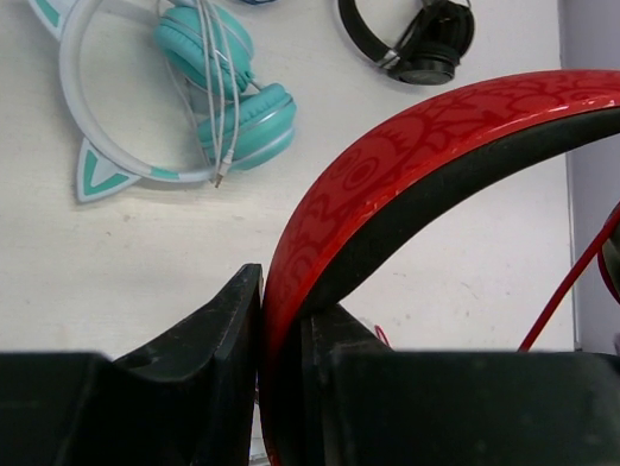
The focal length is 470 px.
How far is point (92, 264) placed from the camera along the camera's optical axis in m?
0.38

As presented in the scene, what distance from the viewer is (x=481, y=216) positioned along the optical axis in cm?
62.3

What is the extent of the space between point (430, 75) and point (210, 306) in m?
0.49

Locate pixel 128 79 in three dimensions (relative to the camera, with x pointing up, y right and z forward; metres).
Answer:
(0.136, -0.160, 0.403)

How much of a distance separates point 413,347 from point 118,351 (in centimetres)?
32.8

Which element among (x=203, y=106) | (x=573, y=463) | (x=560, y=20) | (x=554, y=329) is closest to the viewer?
(x=573, y=463)

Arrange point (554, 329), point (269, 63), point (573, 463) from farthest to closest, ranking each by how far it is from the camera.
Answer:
point (554, 329) > point (269, 63) > point (573, 463)

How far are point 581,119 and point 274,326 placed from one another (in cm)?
7.5

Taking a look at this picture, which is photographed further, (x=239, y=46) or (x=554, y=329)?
(x=554, y=329)

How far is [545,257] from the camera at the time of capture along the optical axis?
689mm

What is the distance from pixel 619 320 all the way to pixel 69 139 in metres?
0.78

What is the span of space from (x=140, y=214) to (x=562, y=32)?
748 mm

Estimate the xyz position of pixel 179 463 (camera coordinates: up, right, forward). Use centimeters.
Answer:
(-3.0, -1.7, 6.0)

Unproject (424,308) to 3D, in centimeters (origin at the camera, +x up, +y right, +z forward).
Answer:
(-9.0, 13.7, 56.3)

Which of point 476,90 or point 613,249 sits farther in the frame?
point 613,249

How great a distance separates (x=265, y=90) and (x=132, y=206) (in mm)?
151

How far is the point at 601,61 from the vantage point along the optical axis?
0.75 m

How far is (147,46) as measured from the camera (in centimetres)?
41.2

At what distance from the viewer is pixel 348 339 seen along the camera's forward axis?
86 mm

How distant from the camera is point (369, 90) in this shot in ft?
1.77

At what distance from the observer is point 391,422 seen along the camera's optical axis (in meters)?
0.03

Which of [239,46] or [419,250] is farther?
[419,250]

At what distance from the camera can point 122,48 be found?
401 millimetres
